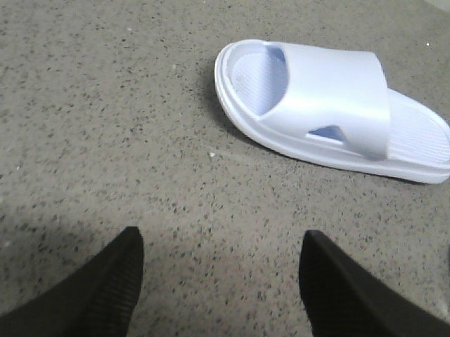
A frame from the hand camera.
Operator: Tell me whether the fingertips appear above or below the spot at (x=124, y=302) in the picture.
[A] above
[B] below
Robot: A
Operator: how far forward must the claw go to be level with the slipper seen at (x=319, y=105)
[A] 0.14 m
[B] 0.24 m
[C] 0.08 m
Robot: A
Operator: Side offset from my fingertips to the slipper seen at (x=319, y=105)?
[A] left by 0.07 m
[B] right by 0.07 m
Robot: B
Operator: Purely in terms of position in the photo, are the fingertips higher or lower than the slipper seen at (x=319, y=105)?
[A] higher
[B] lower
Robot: B
